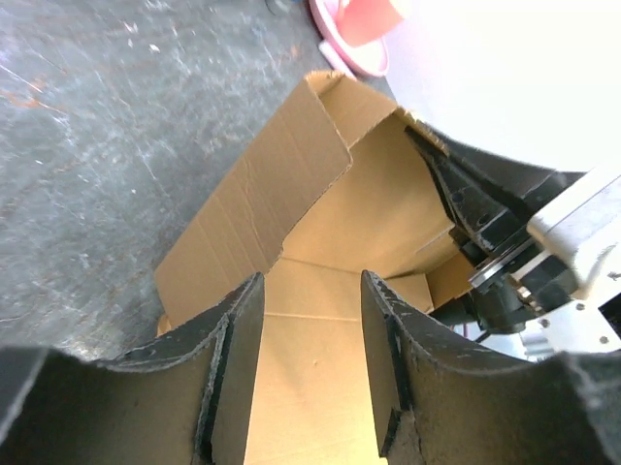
is the camera less than 20 centimeters away from point (400, 177)
no
At what distance from the camera does point (6, 159) appear?
about 24.1 centimeters
What's the camera's distance to point (515, 399)?
about 4.1 centimeters
Depth of point (334, 353) from the viewer?
about 38.5 centimeters
what is distance between point (515, 399) and point (265, 388)
about 30.5 centimeters
